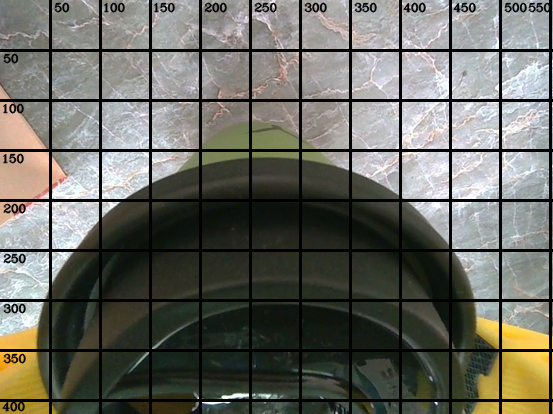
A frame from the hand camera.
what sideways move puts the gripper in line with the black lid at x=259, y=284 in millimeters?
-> Left 4 mm.
